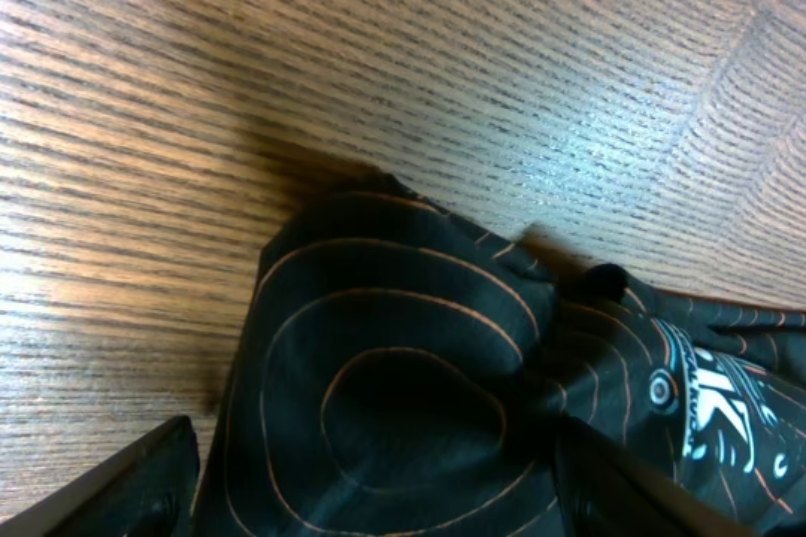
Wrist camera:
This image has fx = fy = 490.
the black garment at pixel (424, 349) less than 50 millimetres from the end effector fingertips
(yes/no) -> Yes.
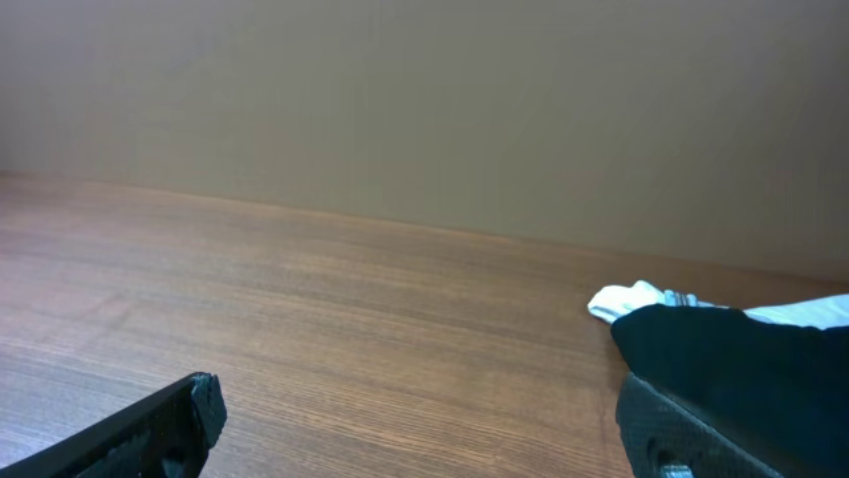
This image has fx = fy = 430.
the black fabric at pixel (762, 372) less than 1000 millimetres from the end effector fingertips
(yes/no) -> Yes.
